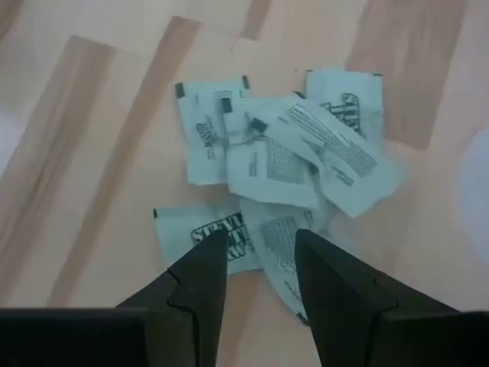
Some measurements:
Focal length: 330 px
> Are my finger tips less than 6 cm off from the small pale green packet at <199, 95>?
no
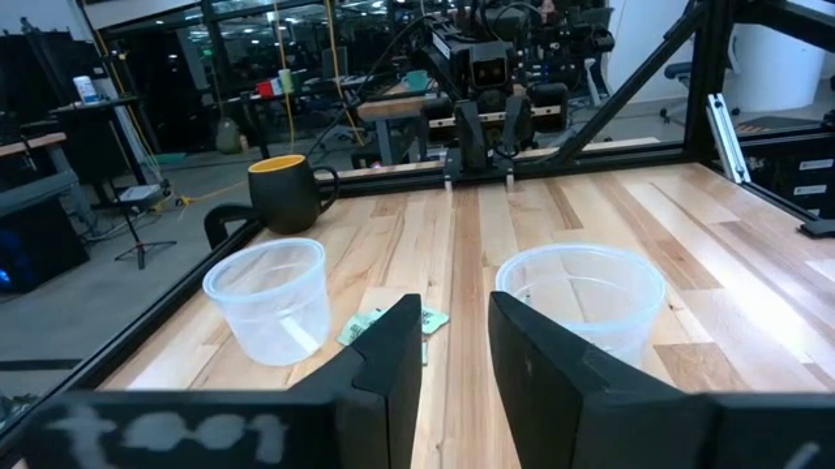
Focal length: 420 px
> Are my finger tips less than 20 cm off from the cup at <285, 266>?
no
